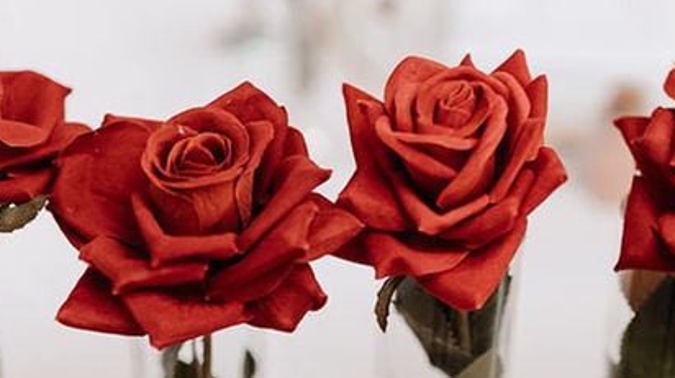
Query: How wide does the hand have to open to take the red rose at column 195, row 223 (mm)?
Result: 84 mm.
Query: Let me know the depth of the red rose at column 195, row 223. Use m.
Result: 0.654 m.
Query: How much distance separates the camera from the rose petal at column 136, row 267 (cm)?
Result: 64.9 cm.
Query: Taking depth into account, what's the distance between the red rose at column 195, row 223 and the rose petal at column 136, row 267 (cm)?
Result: 2.3 cm.
